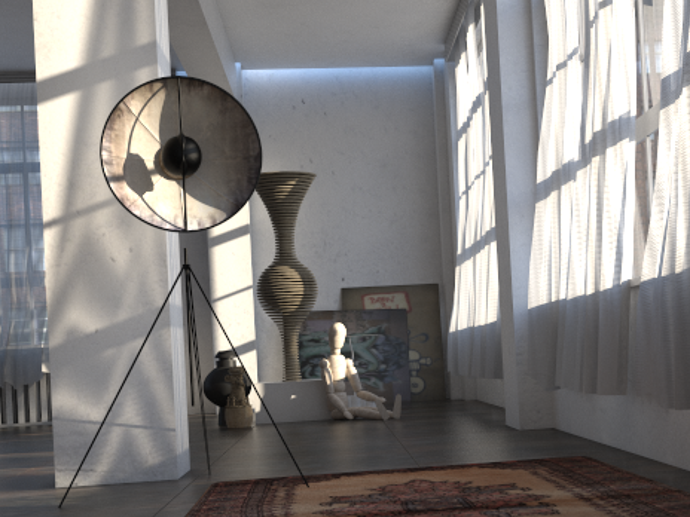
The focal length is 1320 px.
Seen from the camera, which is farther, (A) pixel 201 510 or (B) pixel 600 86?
(B) pixel 600 86

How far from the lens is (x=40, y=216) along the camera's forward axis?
15.6 meters

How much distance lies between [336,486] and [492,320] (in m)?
5.09

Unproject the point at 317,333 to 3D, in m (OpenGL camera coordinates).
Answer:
(-0.31, -0.88, -15.54)

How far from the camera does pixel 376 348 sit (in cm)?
1551

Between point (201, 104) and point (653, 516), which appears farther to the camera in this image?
point (201, 104)

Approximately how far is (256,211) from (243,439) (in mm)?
6173

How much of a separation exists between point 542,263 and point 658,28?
8.02 feet

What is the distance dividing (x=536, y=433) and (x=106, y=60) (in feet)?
11.7

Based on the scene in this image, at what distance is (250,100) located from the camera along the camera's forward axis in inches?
626

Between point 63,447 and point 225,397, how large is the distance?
566 centimetres

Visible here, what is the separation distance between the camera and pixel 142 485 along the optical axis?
6549mm

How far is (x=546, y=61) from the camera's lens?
8.95 m

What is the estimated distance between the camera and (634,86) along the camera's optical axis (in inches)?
248

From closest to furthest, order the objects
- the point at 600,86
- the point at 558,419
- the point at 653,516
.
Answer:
the point at 653,516
the point at 600,86
the point at 558,419

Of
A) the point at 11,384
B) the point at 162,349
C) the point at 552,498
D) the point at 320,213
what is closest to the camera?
the point at 552,498

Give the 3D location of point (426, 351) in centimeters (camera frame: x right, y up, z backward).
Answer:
(95, -110, -1555)

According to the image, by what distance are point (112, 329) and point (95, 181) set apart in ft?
2.42

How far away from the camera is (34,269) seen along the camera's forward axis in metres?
15.4

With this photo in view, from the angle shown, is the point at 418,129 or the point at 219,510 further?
the point at 418,129

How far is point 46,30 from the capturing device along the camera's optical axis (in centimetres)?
691

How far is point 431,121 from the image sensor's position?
52.2ft

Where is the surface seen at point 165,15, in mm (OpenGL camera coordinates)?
(-948, 1307, -7404)
